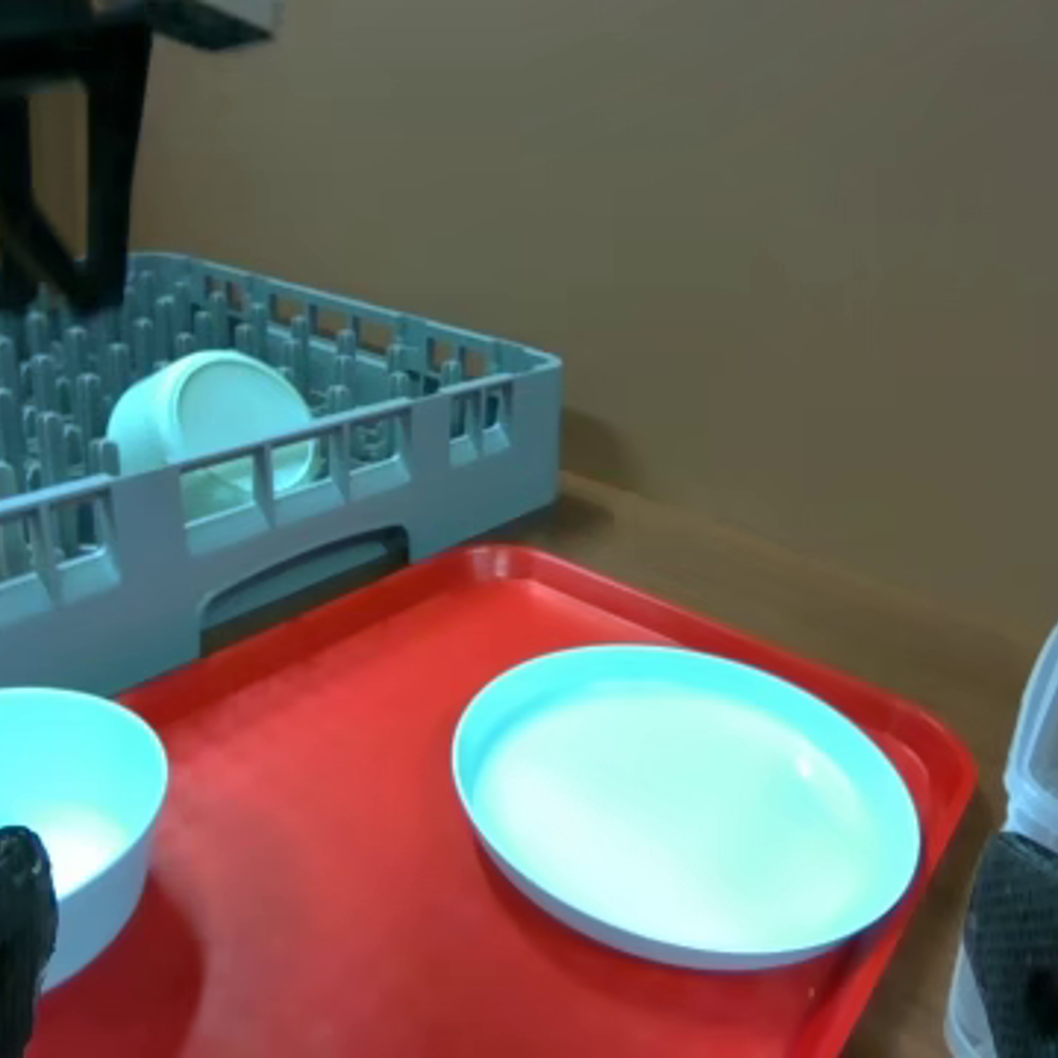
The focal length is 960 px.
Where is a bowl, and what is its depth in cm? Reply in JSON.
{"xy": [39, 759], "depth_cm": 34.4}
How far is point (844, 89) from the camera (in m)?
0.556
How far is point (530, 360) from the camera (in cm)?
66.4
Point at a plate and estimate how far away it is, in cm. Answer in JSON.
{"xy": [692, 812], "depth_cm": 38.5}
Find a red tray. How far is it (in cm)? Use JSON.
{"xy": [333, 936], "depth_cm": 31.8}
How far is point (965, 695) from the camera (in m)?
0.497
